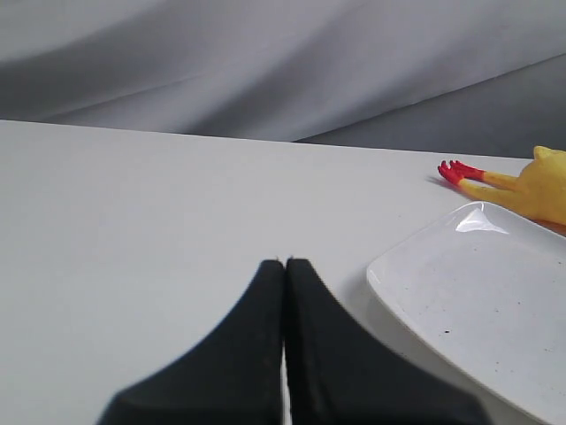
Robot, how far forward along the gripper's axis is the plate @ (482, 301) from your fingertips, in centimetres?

22.8 centimetres or so.

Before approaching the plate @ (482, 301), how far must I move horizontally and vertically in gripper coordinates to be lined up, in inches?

It's 6.9 inches right and 6.0 inches down.

